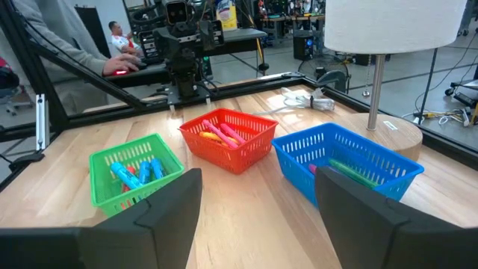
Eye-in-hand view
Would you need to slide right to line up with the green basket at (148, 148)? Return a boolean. False
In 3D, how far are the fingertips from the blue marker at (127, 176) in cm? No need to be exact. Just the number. 31
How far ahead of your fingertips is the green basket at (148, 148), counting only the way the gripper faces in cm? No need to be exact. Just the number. 30
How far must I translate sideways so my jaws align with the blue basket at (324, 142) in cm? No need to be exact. right by 13
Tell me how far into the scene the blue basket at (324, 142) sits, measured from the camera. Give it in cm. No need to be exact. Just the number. 39
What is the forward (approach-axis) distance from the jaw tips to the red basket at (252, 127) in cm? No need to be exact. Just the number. 34
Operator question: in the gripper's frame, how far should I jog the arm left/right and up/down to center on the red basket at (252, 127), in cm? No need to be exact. right by 2, down by 9
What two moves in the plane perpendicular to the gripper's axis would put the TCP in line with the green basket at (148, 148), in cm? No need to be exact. left by 17, down by 12
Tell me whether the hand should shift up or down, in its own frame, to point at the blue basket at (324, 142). down
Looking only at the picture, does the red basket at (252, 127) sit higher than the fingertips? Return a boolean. True
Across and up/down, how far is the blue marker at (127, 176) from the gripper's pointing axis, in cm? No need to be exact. left by 18, down by 13
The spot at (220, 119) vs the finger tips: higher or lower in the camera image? Higher
